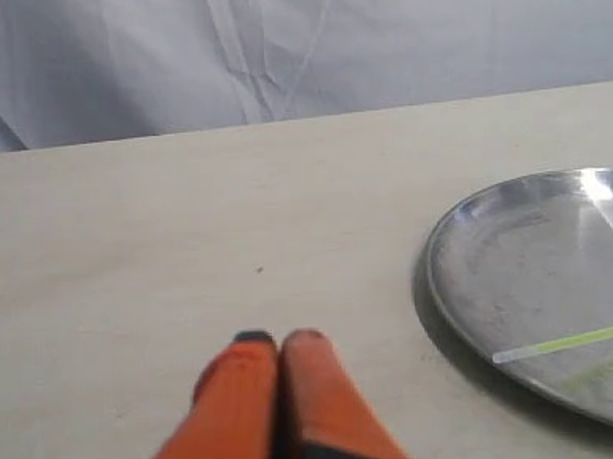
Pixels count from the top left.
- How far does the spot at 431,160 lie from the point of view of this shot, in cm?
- 62.3 centimeters
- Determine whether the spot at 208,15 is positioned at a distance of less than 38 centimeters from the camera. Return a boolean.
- False
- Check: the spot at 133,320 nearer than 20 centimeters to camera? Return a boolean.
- False
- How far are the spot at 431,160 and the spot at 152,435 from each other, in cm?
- 33.3 centimeters
